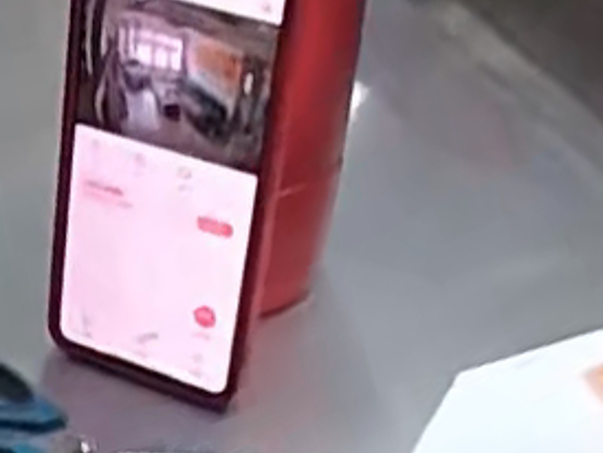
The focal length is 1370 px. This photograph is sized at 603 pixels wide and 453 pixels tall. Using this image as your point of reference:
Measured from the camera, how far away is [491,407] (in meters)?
0.475

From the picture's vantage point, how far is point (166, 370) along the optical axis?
1.695 feet

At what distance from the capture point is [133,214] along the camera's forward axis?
49.9cm

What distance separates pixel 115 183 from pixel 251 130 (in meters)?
0.058

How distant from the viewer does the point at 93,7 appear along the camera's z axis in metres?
0.482

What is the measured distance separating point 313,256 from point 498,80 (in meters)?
0.220

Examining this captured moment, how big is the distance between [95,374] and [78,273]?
0.042 meters

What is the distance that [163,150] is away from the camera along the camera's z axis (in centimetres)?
48.4

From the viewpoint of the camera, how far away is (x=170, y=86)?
0.476 meters

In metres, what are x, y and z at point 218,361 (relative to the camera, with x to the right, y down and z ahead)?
(-0.031, 0.050, 0.510)

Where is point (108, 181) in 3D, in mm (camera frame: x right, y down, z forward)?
(-69, -16, 494)

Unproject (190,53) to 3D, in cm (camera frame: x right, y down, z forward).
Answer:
(-3.7, -5.8, 46.5)

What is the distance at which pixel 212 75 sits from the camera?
18.34 inches

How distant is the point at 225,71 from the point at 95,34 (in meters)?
0.054

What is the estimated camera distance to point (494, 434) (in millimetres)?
465

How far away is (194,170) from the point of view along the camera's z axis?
0.483 m

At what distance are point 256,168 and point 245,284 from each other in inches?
1.75
